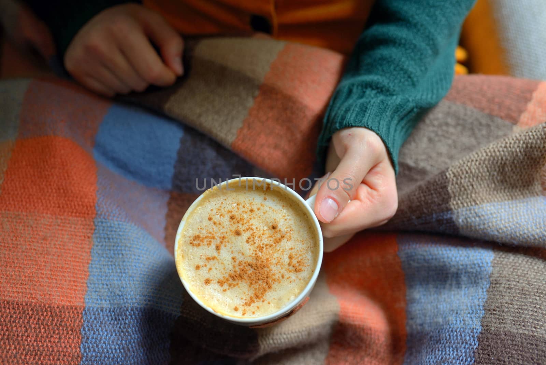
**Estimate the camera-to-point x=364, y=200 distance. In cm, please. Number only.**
34.6

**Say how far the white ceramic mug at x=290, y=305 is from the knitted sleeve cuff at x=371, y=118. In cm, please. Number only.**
15.4

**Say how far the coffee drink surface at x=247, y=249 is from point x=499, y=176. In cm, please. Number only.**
19.1

